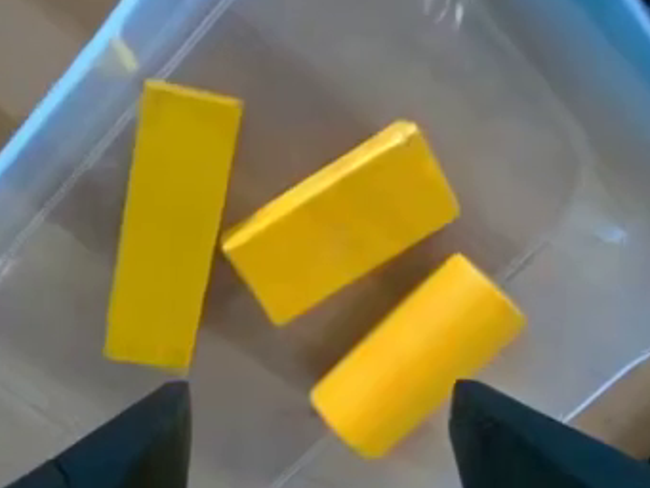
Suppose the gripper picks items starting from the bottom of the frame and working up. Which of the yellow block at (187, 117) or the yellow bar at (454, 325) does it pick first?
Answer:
the yellow bar
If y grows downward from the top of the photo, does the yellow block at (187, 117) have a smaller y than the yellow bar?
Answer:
yes
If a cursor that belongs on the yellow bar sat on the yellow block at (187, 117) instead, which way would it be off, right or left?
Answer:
left
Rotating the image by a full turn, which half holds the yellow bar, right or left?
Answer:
right
